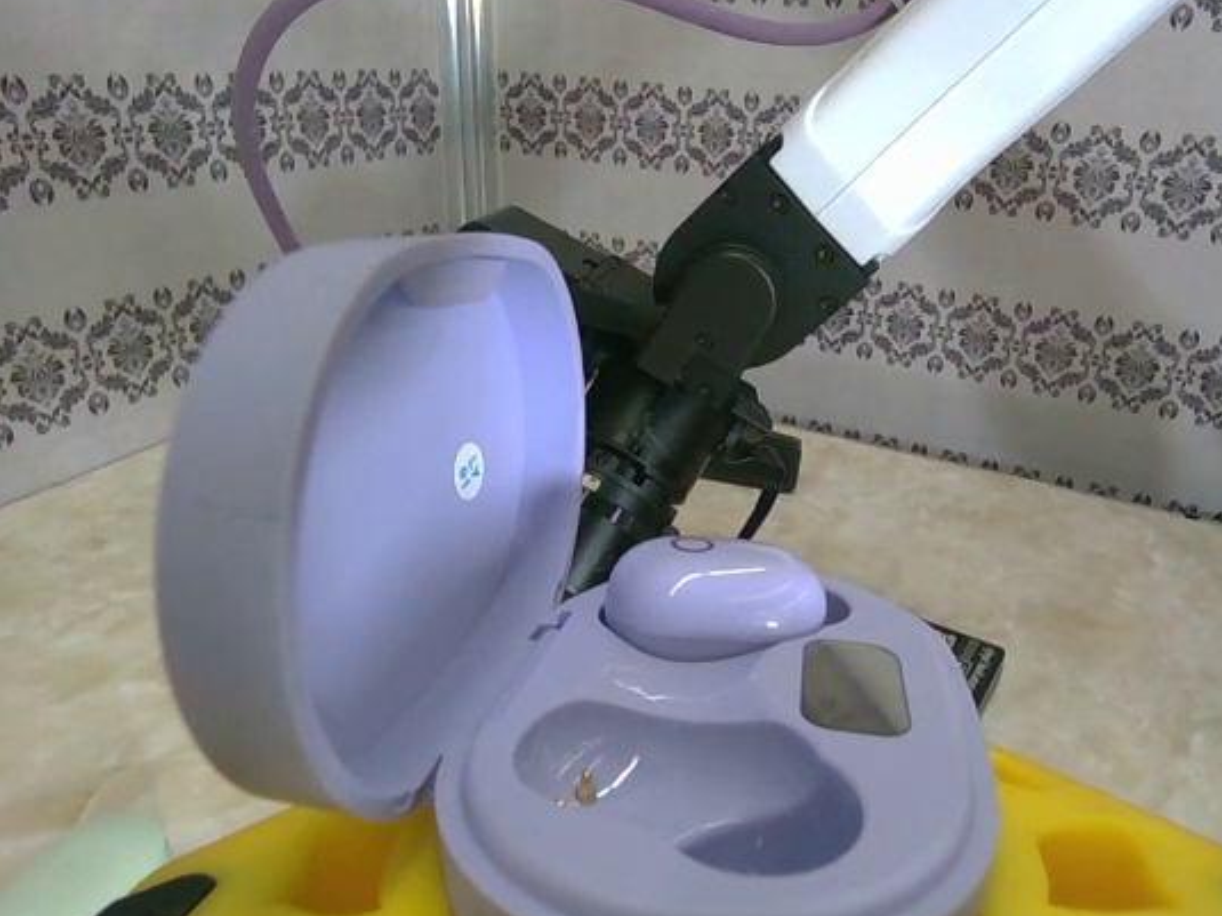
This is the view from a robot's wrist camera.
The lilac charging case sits 64 millimetres from the camera.
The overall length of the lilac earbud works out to 20 millimetres.
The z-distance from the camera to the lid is 70 millimetres.
